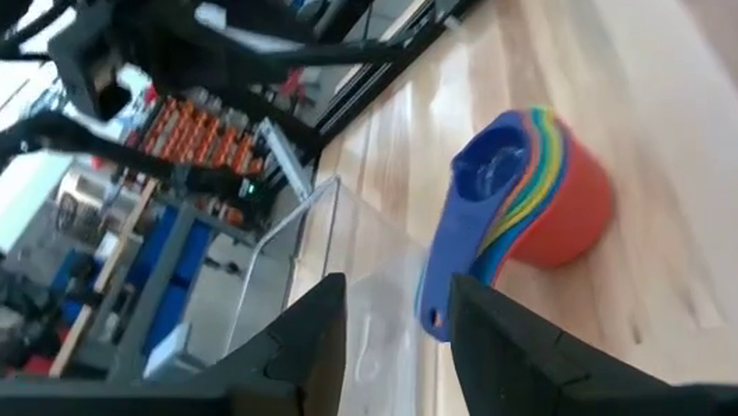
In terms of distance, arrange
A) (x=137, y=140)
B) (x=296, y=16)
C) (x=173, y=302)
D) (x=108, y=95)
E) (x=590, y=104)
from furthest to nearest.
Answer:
(x=137, y=140) → (x=173, y=302) → (x=590, y=104) → (x=296, y=16) → (x=108, y=95)

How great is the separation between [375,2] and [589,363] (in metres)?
0.90

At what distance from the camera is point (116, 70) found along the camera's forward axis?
0.24 m

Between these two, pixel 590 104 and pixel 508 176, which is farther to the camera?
pixel 590 104

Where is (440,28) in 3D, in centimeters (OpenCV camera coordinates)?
(9.2, -23.4, 59.8)

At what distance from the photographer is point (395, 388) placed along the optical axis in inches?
13.85

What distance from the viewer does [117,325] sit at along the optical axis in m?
2.37

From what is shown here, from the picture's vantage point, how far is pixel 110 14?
232 millimetres

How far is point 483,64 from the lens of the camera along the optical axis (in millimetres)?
481

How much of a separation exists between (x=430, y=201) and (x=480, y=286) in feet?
1.12

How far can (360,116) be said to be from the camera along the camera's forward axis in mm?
703

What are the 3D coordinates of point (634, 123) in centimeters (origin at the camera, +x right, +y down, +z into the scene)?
(16.9, -5.4, 29.4)

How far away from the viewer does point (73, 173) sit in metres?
2.77

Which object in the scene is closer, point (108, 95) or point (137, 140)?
point (108, 95)

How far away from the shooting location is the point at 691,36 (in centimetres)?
29.1

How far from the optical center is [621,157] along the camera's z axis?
290 mm

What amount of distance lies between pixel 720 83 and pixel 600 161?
7.3cm

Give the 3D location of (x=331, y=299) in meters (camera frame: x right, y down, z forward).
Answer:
(-0.007, 0.018, 0.088)

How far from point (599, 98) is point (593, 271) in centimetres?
13.5

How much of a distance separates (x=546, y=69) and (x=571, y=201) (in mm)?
189

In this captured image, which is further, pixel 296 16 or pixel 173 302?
pixel 173 302

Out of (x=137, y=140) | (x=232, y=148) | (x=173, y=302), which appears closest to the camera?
(x=173, y=302)
